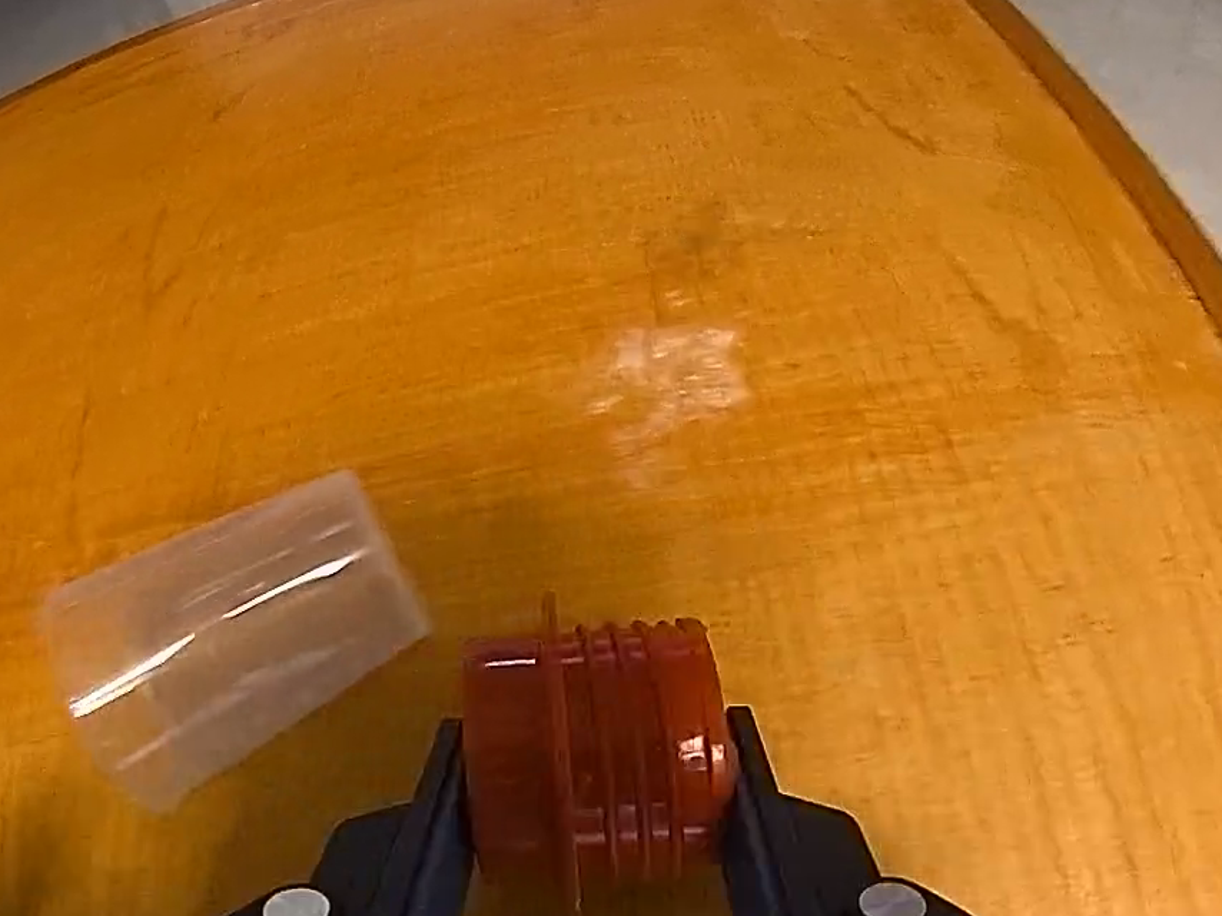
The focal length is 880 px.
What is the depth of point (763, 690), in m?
0.142
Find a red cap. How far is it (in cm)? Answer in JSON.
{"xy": [595, 770], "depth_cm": 10.4}
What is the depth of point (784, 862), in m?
0.087
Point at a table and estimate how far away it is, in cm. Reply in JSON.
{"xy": [882, 203], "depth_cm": 19.8}
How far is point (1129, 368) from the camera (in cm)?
16.4
